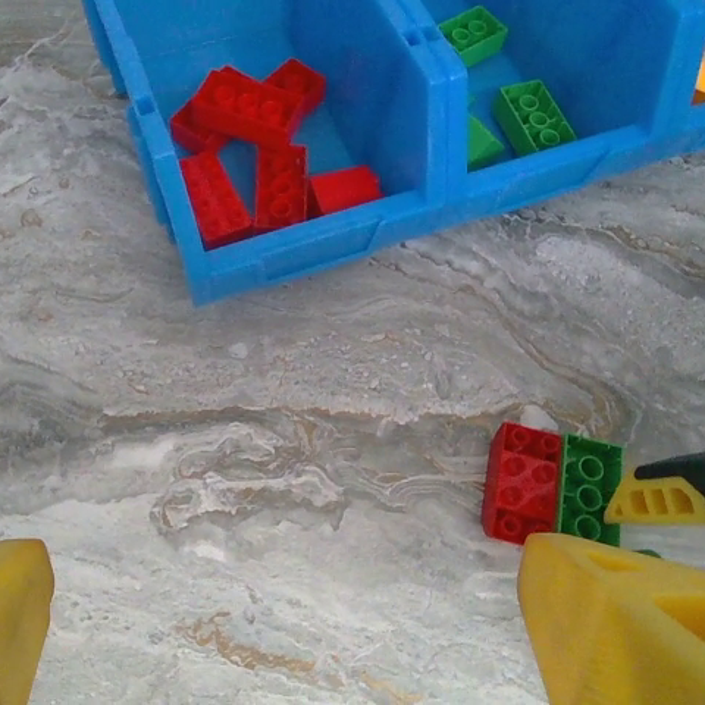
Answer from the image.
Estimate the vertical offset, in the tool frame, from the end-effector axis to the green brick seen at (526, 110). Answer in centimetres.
Up: 5.3 centimeters
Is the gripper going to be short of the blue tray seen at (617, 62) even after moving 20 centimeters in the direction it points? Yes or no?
Yes
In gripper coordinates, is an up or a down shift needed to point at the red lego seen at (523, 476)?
Down
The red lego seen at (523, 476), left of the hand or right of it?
Right
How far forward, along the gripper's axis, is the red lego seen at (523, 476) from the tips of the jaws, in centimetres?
17.9 centimeters
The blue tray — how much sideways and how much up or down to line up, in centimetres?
Right: 20.1 centimeters, then up: 8.2 centimeters
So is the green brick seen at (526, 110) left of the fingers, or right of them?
Right
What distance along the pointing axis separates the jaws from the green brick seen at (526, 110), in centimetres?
35.7 centimeters
